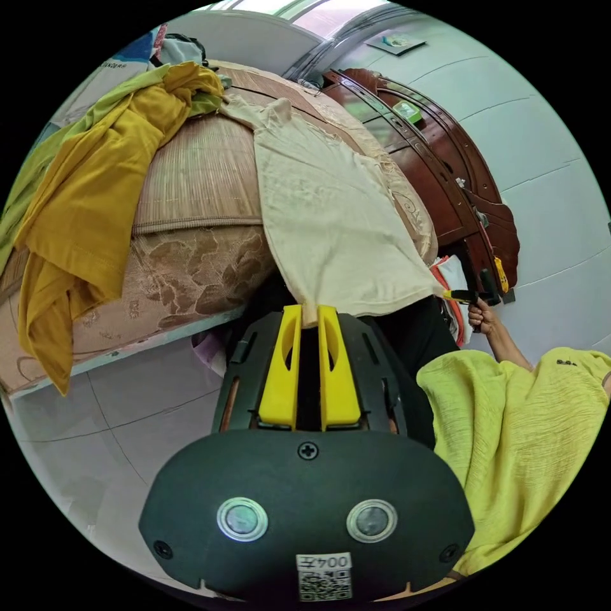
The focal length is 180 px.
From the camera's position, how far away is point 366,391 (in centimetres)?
7.0

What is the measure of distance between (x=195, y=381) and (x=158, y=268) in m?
0.748

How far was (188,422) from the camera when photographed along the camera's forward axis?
641mm

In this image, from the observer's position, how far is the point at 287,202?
0.336 meters

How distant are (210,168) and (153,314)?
29.3cm

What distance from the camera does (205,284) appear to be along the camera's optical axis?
0.882 feet

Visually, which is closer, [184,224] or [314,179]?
[184,224]

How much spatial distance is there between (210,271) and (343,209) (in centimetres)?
39.7

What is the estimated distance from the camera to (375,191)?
705 mm

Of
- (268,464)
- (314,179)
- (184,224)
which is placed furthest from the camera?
(314,179)

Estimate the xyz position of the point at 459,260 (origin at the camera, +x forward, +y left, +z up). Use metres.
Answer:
(0.987, -1.084, 0.363)

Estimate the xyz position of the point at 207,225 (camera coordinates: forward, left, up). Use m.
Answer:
(0.225, 0.152, 0.128)

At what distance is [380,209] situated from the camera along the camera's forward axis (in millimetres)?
662

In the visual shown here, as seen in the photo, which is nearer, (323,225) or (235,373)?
(235,373)

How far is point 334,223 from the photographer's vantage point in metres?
0.407

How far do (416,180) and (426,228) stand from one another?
0.413 meters

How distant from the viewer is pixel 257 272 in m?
0.327

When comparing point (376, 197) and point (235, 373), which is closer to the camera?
point (235, 373)

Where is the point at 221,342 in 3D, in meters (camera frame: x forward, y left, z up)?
(0.737, 0.393, -0.137)

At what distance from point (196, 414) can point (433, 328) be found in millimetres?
1050

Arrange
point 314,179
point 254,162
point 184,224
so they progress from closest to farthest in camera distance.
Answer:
point 184,224
point 254,162
point 314,179

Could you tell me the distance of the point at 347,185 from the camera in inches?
21.51

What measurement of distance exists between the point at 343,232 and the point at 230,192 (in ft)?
0.901
